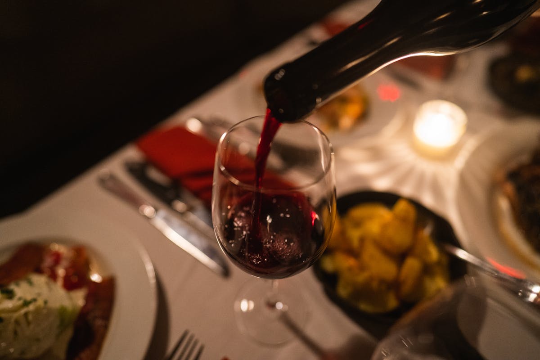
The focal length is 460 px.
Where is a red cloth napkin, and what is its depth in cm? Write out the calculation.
Location: (196, 161)
Endpoints: (135, 142), (293, 186)
Span in pixels = sqrt((293 - 135)^2 + (186 - 142)^2) = 164 px
Physical span: about 19.3 cm
Depth = focal length * physical span / span in pixels = 460 * 19.3 / 164 = 54.1 cm
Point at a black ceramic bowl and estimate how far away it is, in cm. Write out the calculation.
Location: (392, 316)
Endpoints: (351, 318), (421, 205)
Span in pixels = sqrt((421 - 351)^2 + (318 - 205)^2) = 133 px
Physical span: about 12.5 cm
Depth = focal length * physical span / span in pixels = 460 * 12.5 / 133 = 43.2 cm
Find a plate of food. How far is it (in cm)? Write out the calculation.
Location: (339, 110)
Endpoints: (239, 91), (402, 116)
Span in pixels = sqrt((402 - 239)^2 + (116 - 91)^2) = 165 px
Physical span: about 23.1 cm
Depth = focal length * physical span / span in pixels = 460 * 23.1 / 165 = 64.4 cm
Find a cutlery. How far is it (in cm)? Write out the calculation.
Location: (167, 224)
Endpoints: (100, 173), (228, 272)
Span in pixels = sqrt((228 - 100)^2 + (272 - 173)^2) = 162 px
Physical span: about 17.6 cm
Depth = focal length * physical span / span in pixels = 460 * 17.6 / 162 = 50.0 cm
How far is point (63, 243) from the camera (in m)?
0.467
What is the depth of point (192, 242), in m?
0.491
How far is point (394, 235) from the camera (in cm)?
41.4
